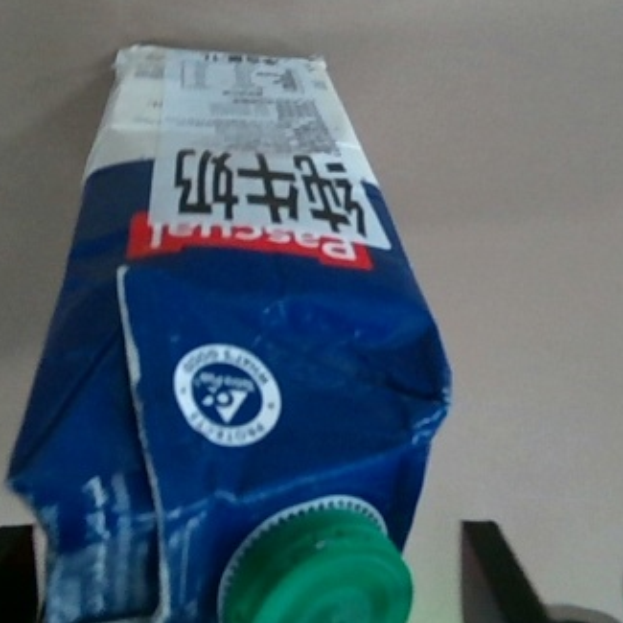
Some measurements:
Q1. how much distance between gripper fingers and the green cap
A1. Roughly 5.3 cm

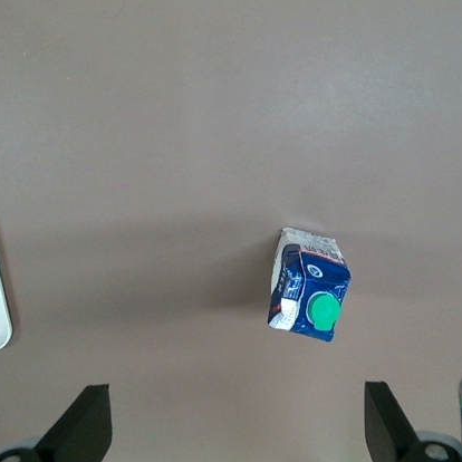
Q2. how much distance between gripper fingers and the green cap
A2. Roughly 26.2 cm

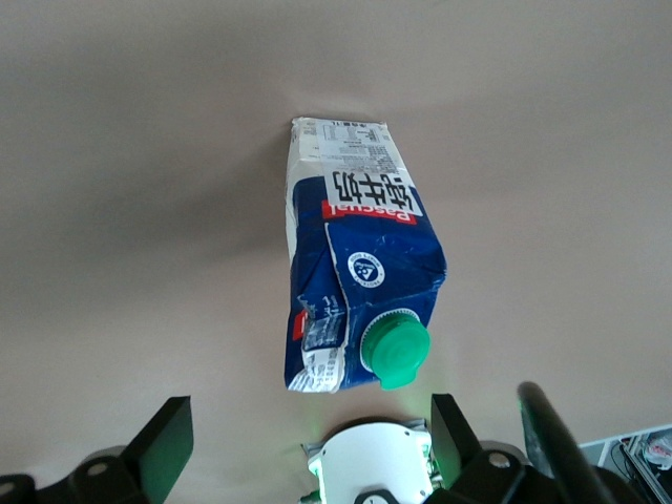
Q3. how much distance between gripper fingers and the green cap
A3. Roughly 4.4 cm

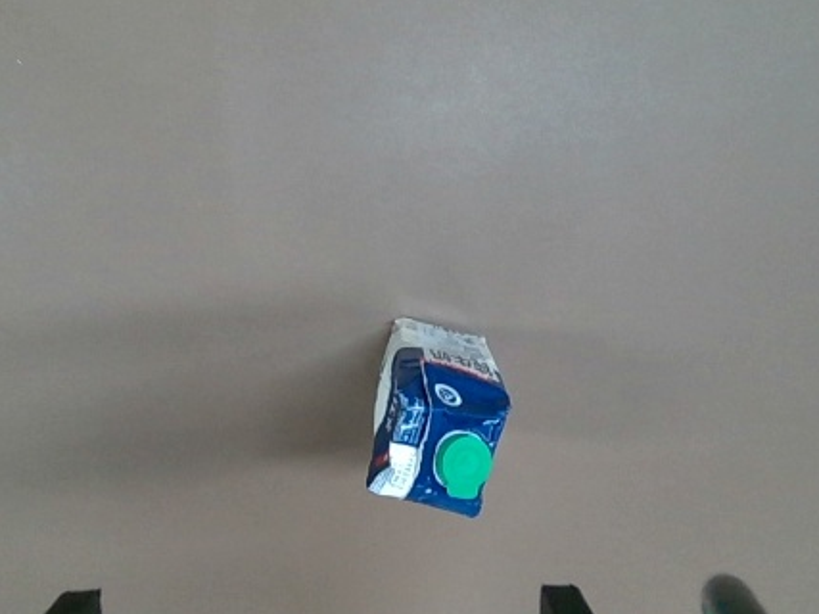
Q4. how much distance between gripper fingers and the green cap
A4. Roughly 25.7 cm

